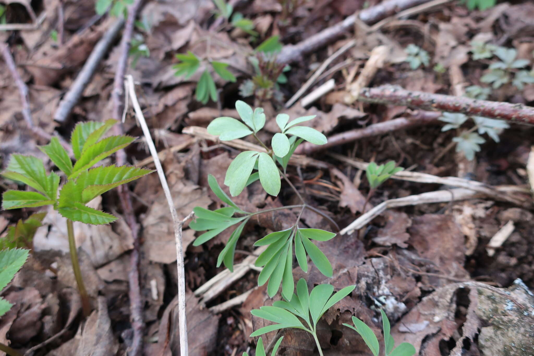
Question: How far off is the green leaf cluster at 301,308 from the small green seedling at 470,136? Tell me briefly.
Answer: Roughly 148 millimetres.

Question: Can you tell how far the small green seedling at 470,136 is from the camera? Tell me briefly.
Answer: Looks like 208 millimetres.

Question: distance camera the green leaf cluster at 301,308
Tell me briefly.
Answer: Approximately 148 millimetres.

